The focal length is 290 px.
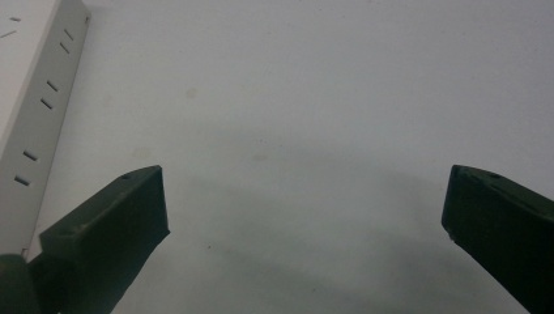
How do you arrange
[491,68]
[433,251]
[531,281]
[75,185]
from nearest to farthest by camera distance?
[531,281] → [433,251] → [75,185] → [491,68]

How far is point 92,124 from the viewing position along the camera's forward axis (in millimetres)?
150

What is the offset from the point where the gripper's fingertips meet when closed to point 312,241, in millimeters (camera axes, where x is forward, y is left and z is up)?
(2, -6, -28)

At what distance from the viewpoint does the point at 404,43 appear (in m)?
0.172

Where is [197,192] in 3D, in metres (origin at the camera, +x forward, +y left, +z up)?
(0.128, 0.035, -0.016)

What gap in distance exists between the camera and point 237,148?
0.139 m

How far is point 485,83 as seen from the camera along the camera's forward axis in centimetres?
15.4

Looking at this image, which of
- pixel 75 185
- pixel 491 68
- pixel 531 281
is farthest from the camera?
pixel 491 68

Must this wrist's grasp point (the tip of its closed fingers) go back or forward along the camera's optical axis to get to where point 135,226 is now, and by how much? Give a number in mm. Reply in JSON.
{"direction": "back", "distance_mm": 40}

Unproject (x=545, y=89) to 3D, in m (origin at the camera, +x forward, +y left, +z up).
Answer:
(0.149, -0.142, 0.035)

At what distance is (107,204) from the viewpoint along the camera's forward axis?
0.065 metres

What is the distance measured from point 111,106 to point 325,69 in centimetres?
12.2

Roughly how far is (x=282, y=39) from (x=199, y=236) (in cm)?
12.8

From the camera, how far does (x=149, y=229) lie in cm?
7.9

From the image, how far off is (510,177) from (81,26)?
26.0cm

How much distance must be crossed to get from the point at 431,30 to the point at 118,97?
19.4 cm

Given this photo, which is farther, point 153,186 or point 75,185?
point 75,185

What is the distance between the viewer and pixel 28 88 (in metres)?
0.134

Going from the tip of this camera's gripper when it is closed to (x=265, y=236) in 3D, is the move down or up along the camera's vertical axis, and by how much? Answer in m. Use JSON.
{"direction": "down", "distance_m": 0.026}

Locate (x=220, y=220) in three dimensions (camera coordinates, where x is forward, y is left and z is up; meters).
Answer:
(0.121, 0.024, -0.027)

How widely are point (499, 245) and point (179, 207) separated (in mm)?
112

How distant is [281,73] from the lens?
0.164 m

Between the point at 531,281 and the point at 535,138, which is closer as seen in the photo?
the point at 531,281

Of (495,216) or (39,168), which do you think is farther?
(39,168)

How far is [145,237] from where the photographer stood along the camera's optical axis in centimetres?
7.7

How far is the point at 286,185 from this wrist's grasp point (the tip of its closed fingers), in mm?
17

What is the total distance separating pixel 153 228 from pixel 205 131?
73 mm
